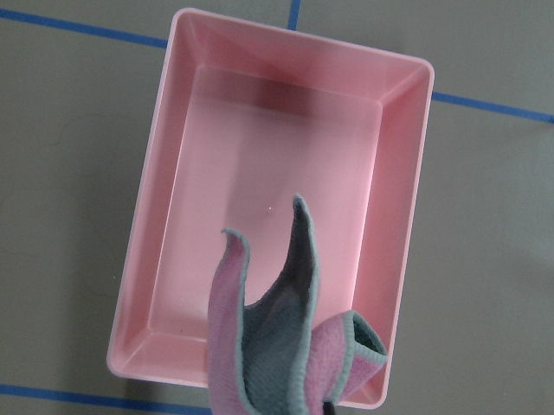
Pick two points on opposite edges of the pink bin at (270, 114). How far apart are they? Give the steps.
True size ≈ 24.4 cm
Opposite edges: (139, 189), (408, 241)
Size in pixels = sqrt((408 - 139)^2 + (241 - 189)^2) = 274 px
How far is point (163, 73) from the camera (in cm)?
35.1
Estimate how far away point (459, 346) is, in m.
0.47
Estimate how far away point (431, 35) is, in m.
0.48
